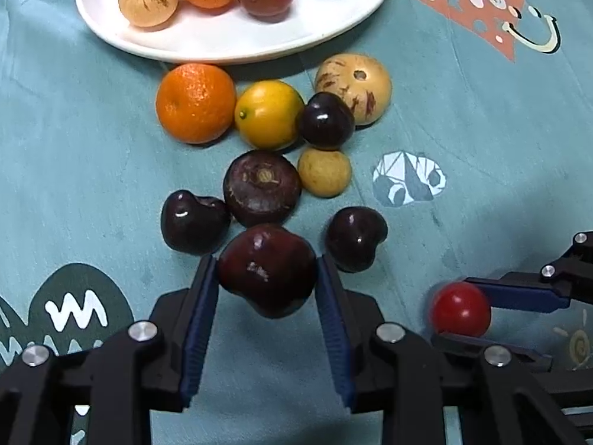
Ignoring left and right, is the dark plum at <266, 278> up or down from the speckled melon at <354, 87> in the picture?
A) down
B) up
A

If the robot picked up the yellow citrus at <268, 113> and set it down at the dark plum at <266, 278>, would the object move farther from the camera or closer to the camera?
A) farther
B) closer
B

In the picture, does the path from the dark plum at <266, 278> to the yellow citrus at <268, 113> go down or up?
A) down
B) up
B

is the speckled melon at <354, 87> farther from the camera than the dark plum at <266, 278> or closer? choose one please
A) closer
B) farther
B

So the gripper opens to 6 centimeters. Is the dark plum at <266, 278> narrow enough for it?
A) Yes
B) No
A

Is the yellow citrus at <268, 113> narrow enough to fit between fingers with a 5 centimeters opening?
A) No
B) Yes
B

